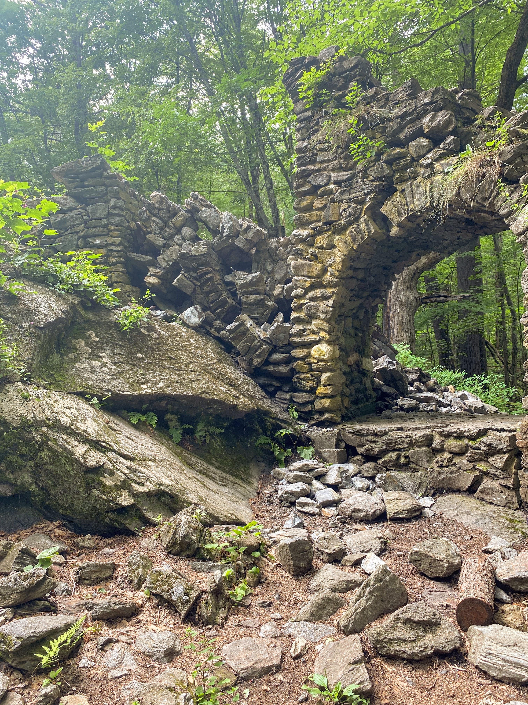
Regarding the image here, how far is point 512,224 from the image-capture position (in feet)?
13.6

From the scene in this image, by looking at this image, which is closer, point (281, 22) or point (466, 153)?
point (466, 153)

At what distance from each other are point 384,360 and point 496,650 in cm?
623

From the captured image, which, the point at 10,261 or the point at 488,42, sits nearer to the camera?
the point at 10,261

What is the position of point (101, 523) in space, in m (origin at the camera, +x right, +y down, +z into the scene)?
(-1.36, 1.43, 3.23)

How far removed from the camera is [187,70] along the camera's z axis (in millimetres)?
13070

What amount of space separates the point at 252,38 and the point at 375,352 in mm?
11134

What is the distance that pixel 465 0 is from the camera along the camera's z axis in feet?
22.0

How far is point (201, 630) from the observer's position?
91.9 inches

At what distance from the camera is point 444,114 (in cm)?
504

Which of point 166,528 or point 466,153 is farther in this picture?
point 466,153

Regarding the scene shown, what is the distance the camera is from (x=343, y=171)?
20.2 ft

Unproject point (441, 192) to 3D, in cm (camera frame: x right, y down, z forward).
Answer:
(225, -203, 490)

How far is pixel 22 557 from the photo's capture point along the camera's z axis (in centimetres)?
247

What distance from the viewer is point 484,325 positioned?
452 inches

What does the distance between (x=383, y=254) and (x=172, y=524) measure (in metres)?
5.23

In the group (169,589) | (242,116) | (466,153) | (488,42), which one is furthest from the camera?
(242,116)

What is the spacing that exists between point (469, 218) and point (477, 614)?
469 centimetres

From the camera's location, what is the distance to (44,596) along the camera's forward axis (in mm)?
2260

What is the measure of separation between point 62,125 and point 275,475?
12.8m

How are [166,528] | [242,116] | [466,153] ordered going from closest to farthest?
1. [166,528]
2. [466,153]
3. [242,116]

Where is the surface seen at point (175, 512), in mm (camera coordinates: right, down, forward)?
(-821, 1485, 3590)

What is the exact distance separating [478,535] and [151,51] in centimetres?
1574
